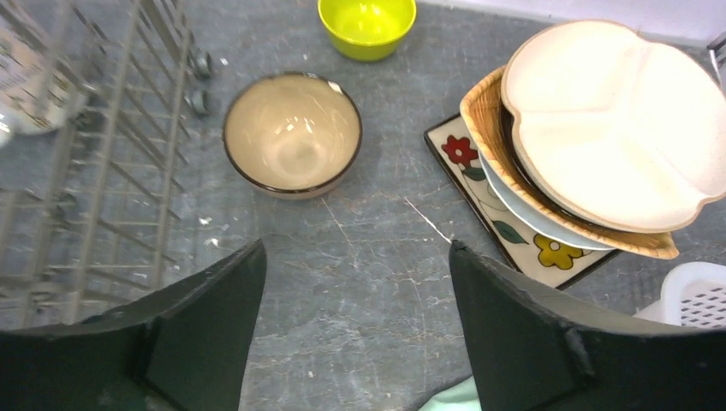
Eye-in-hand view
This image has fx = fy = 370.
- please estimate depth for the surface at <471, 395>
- It's 31.8 cm away.
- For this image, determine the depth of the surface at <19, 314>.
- Roughly 33.6 cm from the viewpoint.
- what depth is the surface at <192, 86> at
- Depth: 43.0 cm.
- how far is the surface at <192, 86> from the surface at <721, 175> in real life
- That's roughly 52.7 cm.
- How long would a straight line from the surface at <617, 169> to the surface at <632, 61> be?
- 12.3 cm
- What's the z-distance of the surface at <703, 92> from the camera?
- Close to 33.5 cm.
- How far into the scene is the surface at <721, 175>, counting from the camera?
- Around 30.8 cm.
